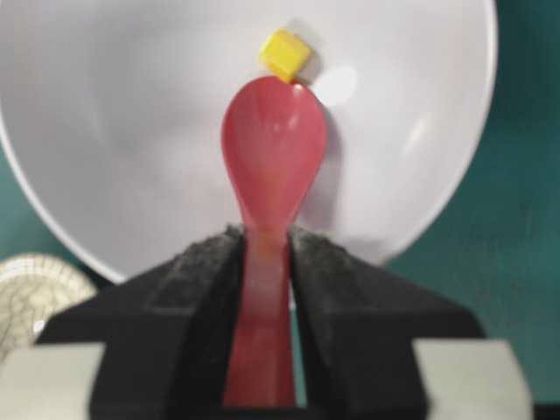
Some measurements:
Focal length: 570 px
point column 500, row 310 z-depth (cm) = 24
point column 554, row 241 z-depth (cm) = 24
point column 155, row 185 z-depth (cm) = 21
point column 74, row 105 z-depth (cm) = 20
